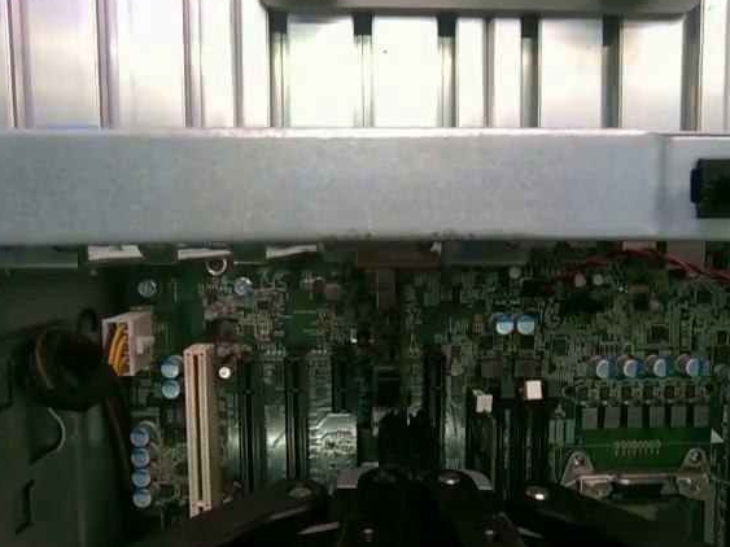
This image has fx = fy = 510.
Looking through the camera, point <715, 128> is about 24.4 cm away.
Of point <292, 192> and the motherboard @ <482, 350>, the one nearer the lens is point <292, 192>.
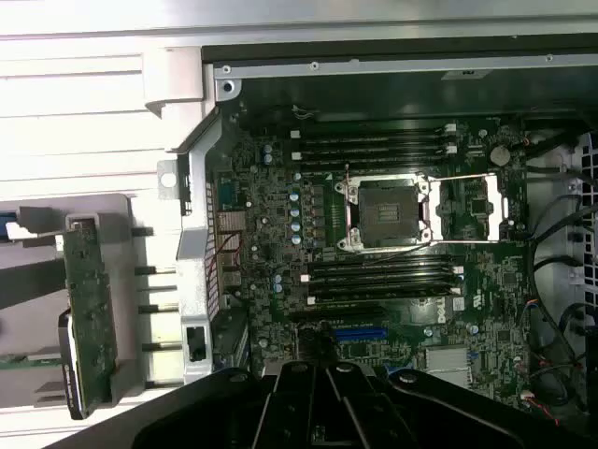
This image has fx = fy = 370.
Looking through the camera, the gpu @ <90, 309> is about 31.5 cm away.
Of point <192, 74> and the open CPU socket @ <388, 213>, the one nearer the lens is point <192, 74>.
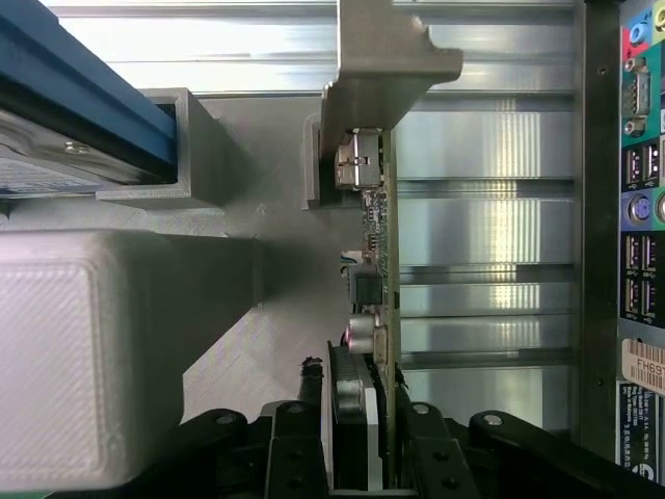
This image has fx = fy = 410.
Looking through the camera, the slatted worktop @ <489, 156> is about 18.8 cm away.
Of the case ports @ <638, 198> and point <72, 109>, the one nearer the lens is point <72, 109>.
